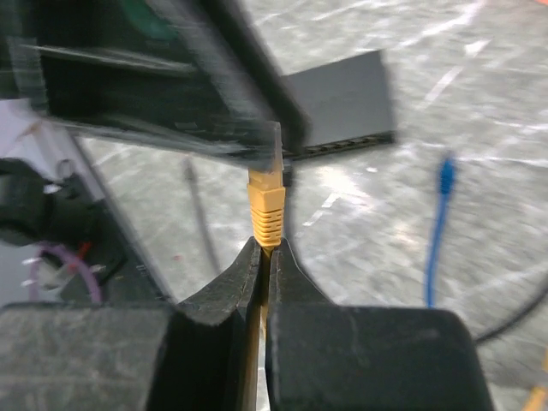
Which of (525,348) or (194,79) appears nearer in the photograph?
(194,79)

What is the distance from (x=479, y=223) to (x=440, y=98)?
0.431 ft

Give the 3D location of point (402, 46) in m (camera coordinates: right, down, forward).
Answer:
(0.136, -0.174, 0.370)

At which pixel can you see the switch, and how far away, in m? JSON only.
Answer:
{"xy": [342, 107], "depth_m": 0.346}

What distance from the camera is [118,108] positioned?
105 millimetres

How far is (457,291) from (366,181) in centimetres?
12.9

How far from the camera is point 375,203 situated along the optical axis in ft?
1.08

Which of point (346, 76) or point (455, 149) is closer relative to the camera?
point (455, 149)

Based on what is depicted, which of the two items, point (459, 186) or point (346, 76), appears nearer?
point (459, 186)

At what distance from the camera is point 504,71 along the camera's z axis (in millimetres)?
318

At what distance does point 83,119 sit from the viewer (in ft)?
0.35

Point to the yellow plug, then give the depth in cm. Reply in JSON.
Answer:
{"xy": [265, 199], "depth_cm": 11.1}

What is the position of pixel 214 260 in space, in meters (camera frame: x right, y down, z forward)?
(-0.074, 0.064, 0.380)

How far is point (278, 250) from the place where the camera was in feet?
0.40

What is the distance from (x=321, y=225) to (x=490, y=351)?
0.17m

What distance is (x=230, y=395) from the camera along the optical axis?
2.54 inches

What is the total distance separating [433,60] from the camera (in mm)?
350

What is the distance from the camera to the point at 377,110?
0.33 meters

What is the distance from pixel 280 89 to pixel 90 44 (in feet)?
0.20
